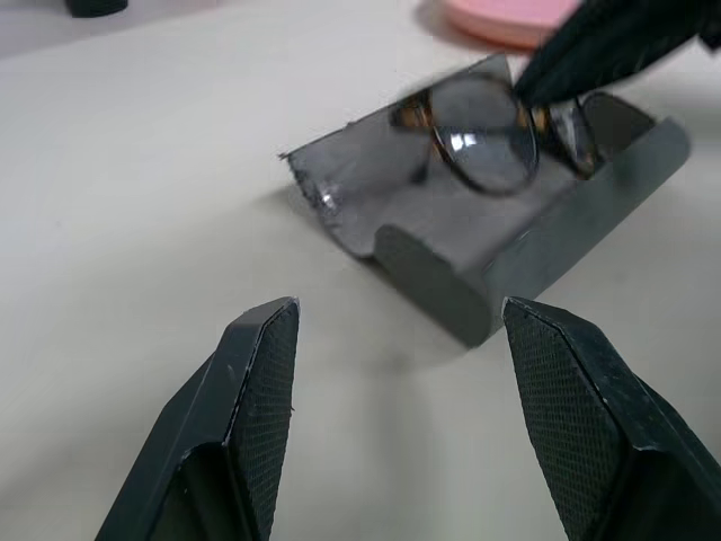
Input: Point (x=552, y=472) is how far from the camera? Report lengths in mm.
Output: It's roughly 79 mm from the lens.
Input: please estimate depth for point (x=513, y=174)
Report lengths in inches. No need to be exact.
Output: The depth is 9 in.
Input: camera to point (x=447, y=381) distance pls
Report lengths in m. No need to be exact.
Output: Approximately 0.15 m.
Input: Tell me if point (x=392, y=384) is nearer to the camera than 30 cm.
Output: yes
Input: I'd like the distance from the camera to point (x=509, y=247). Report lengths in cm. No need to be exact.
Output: It's 15 cm away.
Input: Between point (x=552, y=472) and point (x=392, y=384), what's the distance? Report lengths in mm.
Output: Roughly 73 mm in a straight line.
